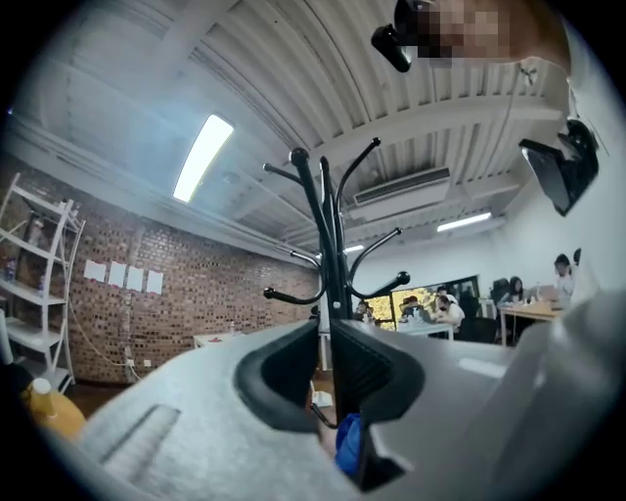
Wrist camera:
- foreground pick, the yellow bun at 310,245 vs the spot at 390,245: Not found.
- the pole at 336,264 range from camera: 25 centimeters.
